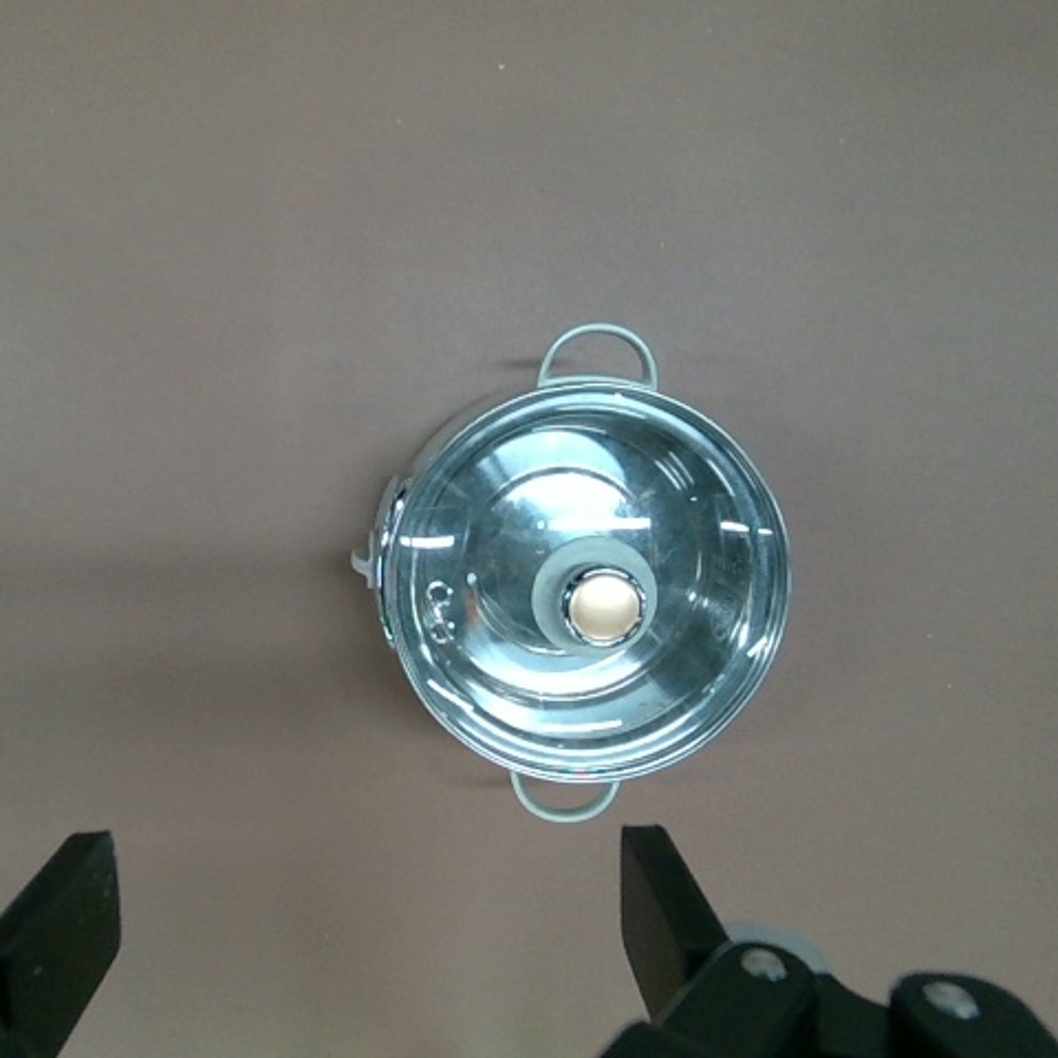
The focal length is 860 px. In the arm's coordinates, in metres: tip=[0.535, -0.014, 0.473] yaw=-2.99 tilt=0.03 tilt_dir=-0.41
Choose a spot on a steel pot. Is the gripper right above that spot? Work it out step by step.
Steel pot: at (589, 585)
Where the gripper would land: (419, 566)
Gap right in the image ≈ 0.094 m
Gap up in the image ≈ 0.000 m
Image right, in the arm's axes = (cos(yaw), sin(yaw)) = (cos(-2.99), sin(-2.99)) = (-0.989, -0.151)
Image up, in the arm's axes = (-sin(yaw), cos(yaw)) = (0.151, -0.989)
Move = gap right * image right + gap up * image up = 0.094 * (-0.989, -0.151) + 0.000 * (0.151, -0.989) = (-0.093, -0.014) m
New position = tip + move = (0.535, -0.014) + (-0.093, -0.014) = (0.442, -0.028) m
Length of the move = sqrt((-0.093)^2 + (-0.014)^2) = 0.094 m
Lined up (within 0.02 m)? 0.094 >= 0.02, so no
